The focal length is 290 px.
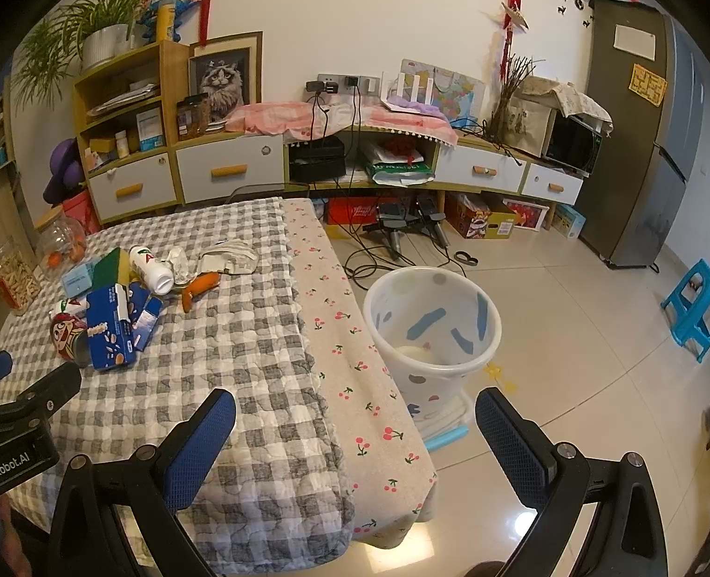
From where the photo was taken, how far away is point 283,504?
0.550ft

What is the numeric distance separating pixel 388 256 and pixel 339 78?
0.76m

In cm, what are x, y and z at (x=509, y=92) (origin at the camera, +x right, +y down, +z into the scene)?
(75.0, -98.0, 101.7)

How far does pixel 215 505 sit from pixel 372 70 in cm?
133.7

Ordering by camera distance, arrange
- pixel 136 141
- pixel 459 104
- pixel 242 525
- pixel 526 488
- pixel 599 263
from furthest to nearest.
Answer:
pixel 599 263
pixel 459 104
pixel 136 141
pixel 242 525
pixel 526 488

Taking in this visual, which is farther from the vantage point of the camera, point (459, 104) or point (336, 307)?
point (459, 104)

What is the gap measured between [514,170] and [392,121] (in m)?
0.59

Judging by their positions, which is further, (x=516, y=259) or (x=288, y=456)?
(x=516, y=259)

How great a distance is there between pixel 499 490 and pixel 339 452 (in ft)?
1.55

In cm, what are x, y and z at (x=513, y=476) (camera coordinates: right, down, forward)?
(5.0, 5.8, 6.6)

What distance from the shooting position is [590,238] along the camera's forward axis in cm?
130.1

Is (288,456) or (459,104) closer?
(288,456)

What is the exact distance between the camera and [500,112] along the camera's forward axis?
1098 millimetres

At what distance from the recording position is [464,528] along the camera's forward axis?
37.3cm

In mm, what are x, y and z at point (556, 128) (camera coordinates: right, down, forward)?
(888, -733, 895)

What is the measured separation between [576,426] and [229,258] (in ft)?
2.84

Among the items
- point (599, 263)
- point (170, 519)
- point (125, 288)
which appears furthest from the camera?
point (599, 263)

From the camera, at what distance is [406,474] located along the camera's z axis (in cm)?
20.1

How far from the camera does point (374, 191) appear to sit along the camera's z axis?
1.11 metres

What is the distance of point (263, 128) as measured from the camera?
775 millimetres

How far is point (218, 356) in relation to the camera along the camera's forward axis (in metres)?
0.27

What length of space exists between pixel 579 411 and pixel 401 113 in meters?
1.12

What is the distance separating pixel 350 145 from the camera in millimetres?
1122
